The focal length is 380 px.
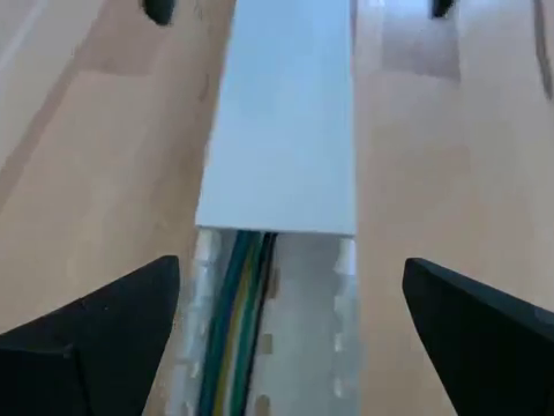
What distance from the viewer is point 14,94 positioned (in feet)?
0.686

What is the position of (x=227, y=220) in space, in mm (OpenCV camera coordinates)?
(-15, 4, 110)

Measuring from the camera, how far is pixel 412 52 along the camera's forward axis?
0.727ft

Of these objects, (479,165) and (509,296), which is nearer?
(509,296)

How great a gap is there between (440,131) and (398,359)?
0.380ft

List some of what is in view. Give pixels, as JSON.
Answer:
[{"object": "flat white cover", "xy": [284, 116]}]

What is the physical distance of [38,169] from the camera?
18.6 centimetres

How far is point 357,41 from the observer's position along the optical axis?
0.743ft

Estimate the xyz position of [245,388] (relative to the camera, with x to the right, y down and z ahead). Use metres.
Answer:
(-0.012, 0.068, 0.139)

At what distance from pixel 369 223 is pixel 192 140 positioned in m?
0.098

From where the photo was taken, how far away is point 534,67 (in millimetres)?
215

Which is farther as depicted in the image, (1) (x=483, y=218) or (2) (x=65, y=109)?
(2) (x=65, y=109)

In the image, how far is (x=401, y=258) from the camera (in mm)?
164

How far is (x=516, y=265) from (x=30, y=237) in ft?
0.714

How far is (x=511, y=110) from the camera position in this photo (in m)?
0.201

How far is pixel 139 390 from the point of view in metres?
0.070

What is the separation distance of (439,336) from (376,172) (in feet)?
0.351

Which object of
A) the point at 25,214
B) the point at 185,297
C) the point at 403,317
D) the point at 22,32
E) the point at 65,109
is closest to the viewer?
the point at 185,297
